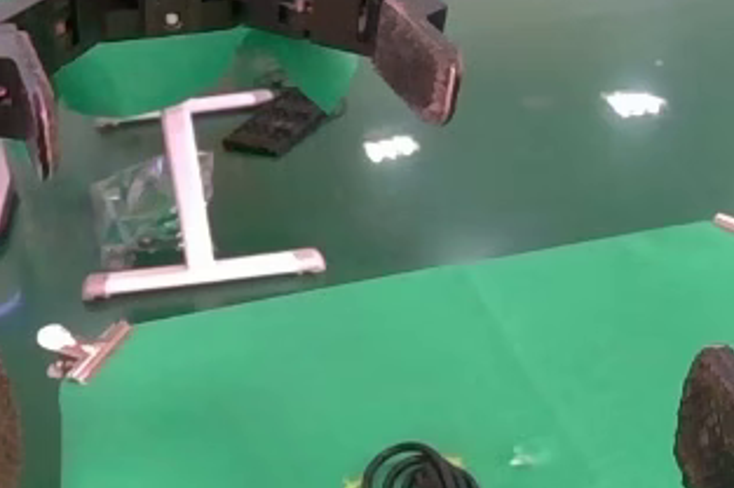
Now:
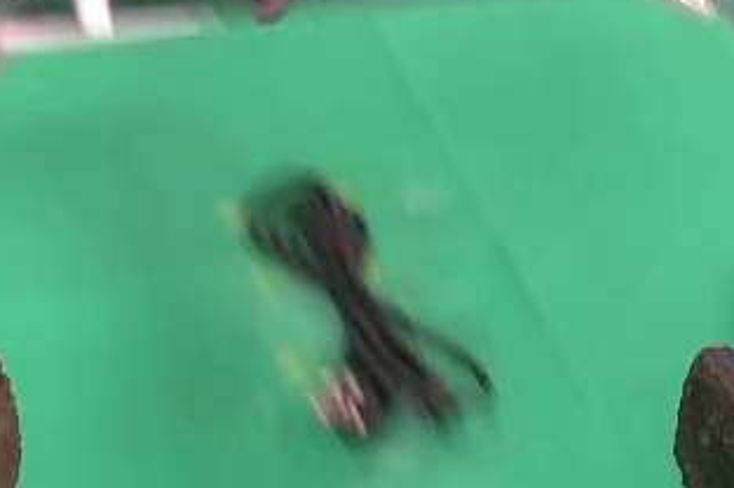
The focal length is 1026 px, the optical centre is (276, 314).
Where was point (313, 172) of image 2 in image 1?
[419, 432]
